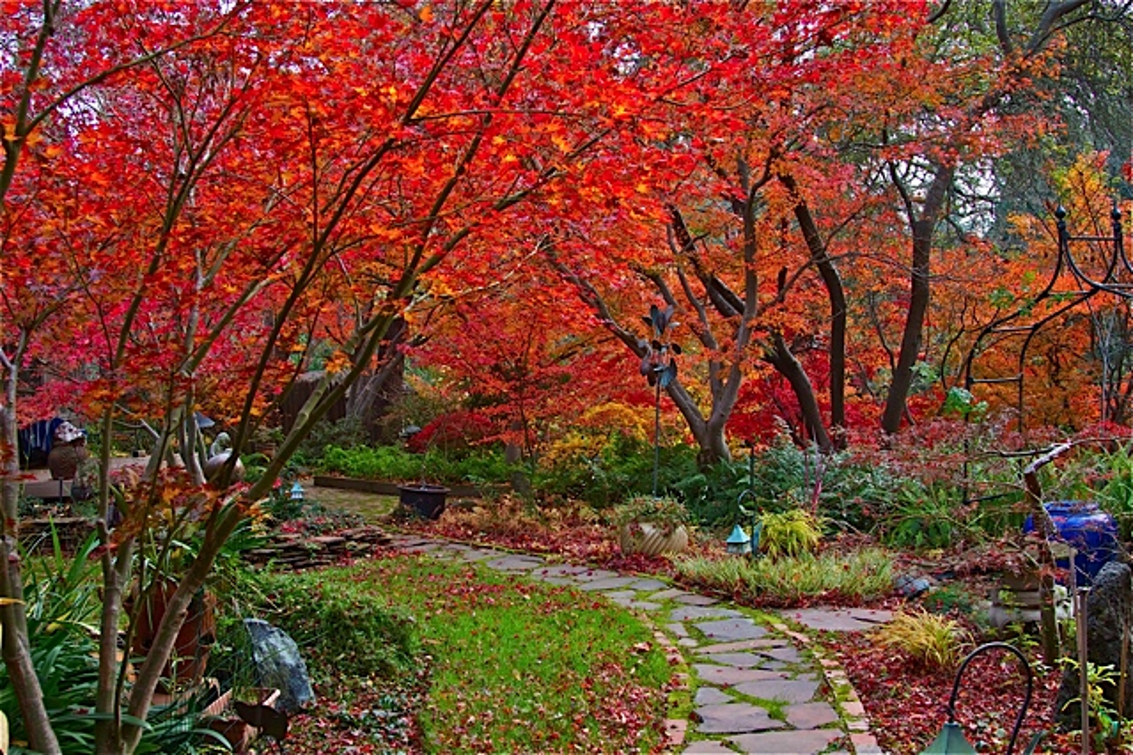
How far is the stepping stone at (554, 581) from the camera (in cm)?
732.0
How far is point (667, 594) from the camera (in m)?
6.715
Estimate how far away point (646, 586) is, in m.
7.094
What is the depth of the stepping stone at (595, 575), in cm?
751.8
